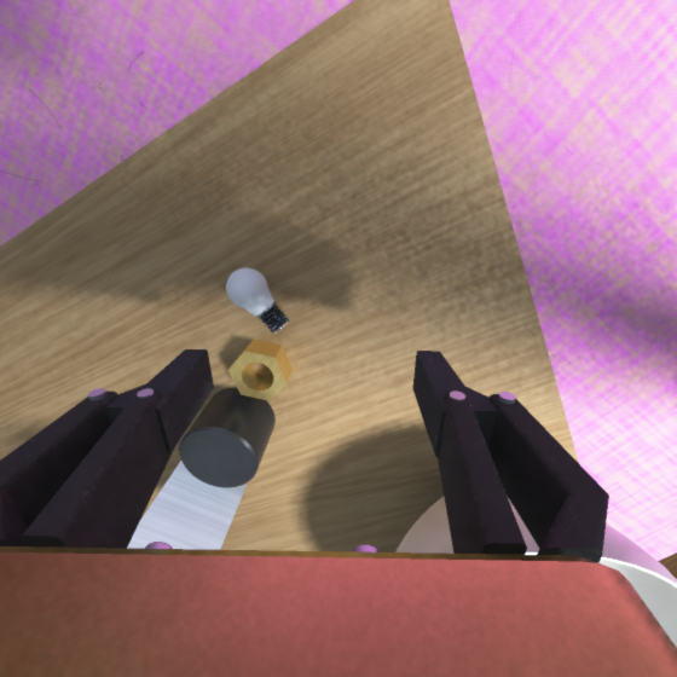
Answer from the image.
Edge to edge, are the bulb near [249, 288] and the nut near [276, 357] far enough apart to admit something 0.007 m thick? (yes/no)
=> Yes.
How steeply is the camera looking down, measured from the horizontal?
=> Approximately 64°.
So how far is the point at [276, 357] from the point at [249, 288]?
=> Approximately 0.045 m.
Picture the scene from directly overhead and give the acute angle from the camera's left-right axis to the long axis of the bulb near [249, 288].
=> Approximately 53°.
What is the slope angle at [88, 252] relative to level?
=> Approximately 0°.
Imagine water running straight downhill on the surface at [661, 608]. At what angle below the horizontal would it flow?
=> Approximately 73°.
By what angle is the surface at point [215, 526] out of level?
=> Approximately 90°.
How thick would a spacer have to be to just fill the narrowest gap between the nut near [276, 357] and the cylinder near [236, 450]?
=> Approximately 0.007 m.
